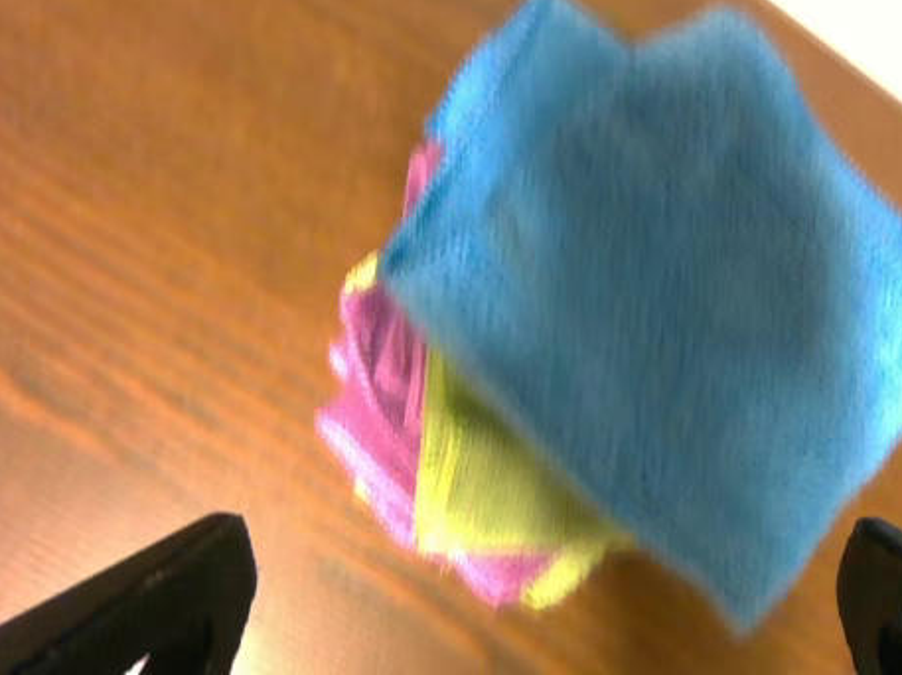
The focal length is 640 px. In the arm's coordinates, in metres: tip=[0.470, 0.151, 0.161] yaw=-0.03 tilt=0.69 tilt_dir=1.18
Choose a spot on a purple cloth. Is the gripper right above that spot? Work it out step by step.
Purple cloth: at (370, 419)
Where the gripper would land: (446, 496)
Gap right in the picture ≈ -0.021 m
Gap up in the picture ≈ 0.021 m
Picture right, in the arm's axes = (cos(yaw), sin(yaw)) = (cos(-0.03), sin(-0.03)) = (1.000, -0.030)
Picture up, in the arm's axes = (-sin(yaw), cos(yaw)) = (0.030, 1.000)
Move = gap right × picture right + gap up × picture up = -0.021 × (1.000, -0.030) + 0.021 × (0.030, 1.000) = (-0.020, 0.022) m
Goal = tip + move = (0.470, 0.151) + (-0.020, 0.022) = (0.450, 0.173) m
Length of the move = √((-0.020)² + 0.022²) = 0.030 m
Lined up (within 0.02 m)? 0.030 ≥ 0.02, so no
